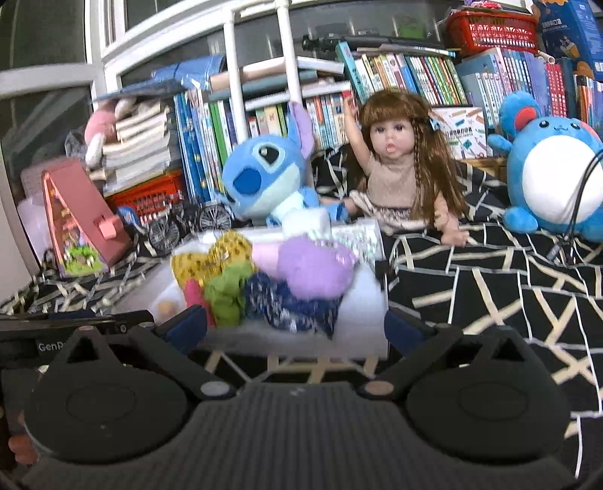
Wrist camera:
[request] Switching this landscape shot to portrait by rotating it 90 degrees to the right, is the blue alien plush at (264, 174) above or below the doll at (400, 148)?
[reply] Above
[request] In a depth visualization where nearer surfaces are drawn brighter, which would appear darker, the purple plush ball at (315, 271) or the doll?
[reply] The doll
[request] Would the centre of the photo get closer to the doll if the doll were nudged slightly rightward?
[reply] No
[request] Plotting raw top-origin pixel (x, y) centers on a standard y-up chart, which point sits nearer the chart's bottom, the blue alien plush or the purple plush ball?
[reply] The blue alien plush
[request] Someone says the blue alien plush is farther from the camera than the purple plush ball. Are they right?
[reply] Yes
